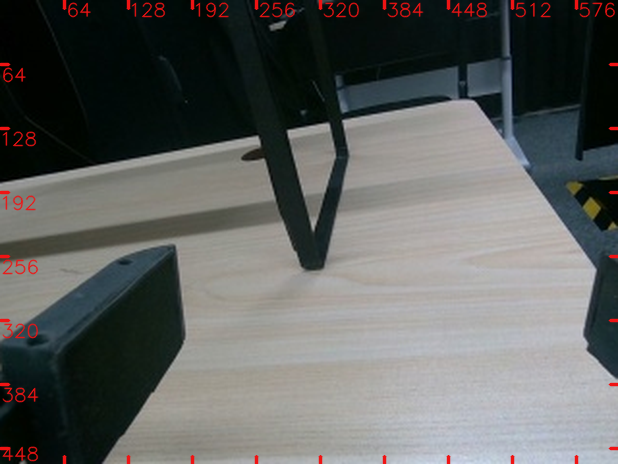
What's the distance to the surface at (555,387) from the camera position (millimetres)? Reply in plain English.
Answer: It's 197 mm away.
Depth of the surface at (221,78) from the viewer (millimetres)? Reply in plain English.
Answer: It's about 2410 mm away.
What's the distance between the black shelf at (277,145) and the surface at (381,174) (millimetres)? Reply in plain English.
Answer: 208 mm or so.
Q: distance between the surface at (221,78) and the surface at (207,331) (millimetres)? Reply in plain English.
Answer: Around 2343 mm, point to point.
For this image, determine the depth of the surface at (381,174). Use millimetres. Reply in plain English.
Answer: It's roughly 491 mm from the lens.
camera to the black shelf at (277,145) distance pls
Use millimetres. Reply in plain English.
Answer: The camera is 314 mm from the black shelf at (277,145).
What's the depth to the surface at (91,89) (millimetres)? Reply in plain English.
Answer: 1733 mm.
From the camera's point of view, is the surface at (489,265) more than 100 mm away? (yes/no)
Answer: Yes.
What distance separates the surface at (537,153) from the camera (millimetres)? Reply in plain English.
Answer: The surface at (537,153) sits about 1880 mm away.
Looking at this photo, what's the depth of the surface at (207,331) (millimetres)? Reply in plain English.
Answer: Roughly 303 mm from the viewpoint.
